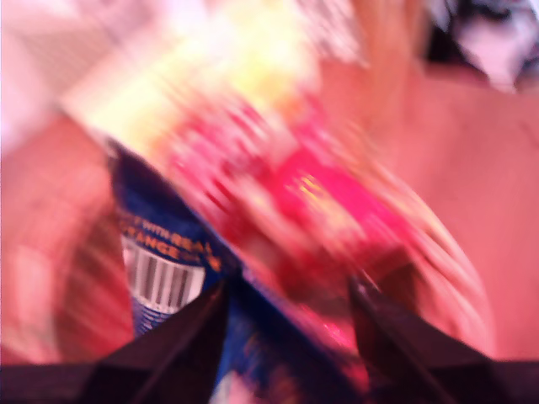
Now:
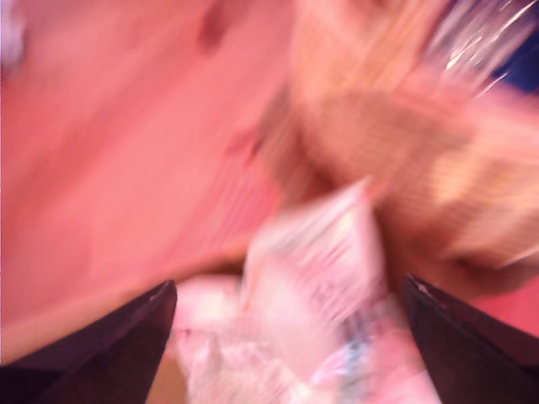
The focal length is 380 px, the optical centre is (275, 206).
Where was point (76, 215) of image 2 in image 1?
out of view
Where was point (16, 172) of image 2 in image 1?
out of view
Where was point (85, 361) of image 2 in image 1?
on the gripper
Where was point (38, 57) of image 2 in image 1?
out of view
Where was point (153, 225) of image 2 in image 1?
out of view
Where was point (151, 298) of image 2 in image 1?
on the gripper
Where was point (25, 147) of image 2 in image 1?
out of view
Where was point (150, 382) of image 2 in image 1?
on the gripper
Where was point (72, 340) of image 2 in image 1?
on the gripper
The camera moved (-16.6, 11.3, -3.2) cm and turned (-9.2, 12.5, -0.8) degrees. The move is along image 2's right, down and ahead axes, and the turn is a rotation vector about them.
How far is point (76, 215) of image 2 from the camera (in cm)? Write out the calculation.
In image 1: out of view, so can't triangulate
Estimated depth ≈ 25.4 cm
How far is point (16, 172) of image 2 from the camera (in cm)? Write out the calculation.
In image 1: out of view, so can't triangulate
Estimated depth ≈ 27.4 cm
